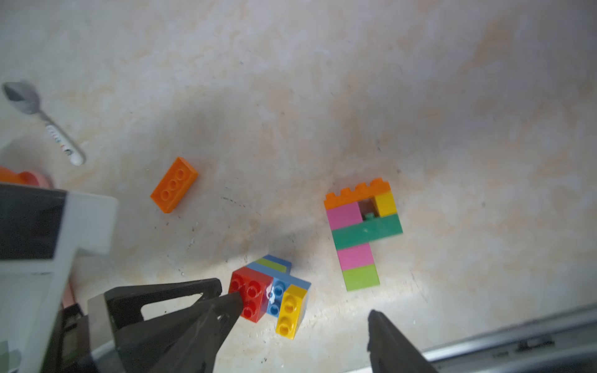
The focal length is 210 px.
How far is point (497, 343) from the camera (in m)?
0.205
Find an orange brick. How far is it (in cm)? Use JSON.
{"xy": [181, 175], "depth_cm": 26.7}
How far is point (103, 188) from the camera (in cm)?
30.4
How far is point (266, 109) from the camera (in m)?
0.257
